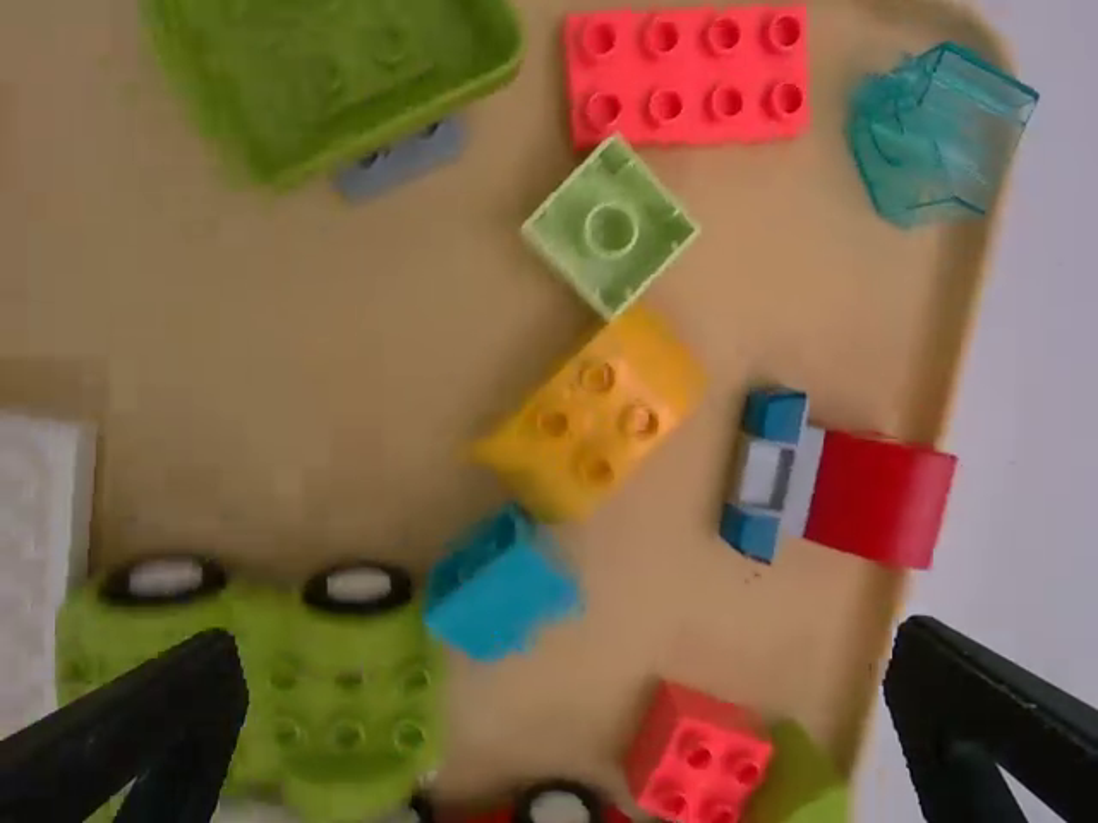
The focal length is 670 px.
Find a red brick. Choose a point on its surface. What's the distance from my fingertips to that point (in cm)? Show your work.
Where the fingertips would meet: at (567, 661), depth ≈ 9.5 cm
Red brick: at (688, 72), depth ≈ 17.1 cm
Ahead = object depth − fingertip depth = 17.1 − 9.5 = 7.6 cm
Right of the fingertips ≈ 3.2 cm
Down from the fingertips ≈ -12.3 cm
Distance = √(ahead² + right² + down²) = √(7.6² + 3.2² + (-12.3)²) = 14.8 cm
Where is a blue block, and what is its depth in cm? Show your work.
Position in the image: (498, 588)
Edge pixels: (459, 545), (534, 641)
Size in the image = √((534 − 459)² + (641 − 545)²) = 122 px
Physical size ≈ 3.2 cm
Distance from the camera = focal length × physical size ÷ size in the image = 670 × 3.2 ÷ 122 = 17.6 cm
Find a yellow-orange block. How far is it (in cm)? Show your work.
Position in the image: (592, 417)
Edge pixels: (514, 494), (680, 344)
Size in the image = √((680 − 514)² + (494 − 344)²) = 224 px
Physical size ≈ 6.0 cm
Distance from the camera = focal length × physical size ÷ size in the image = 670 × 6.0 ÷ 224 = 17.9 cm
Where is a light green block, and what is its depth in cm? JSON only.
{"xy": [613, 227], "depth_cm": 16.5}
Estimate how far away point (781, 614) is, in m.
0.21
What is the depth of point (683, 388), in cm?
18.0
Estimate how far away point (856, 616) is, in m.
0.22
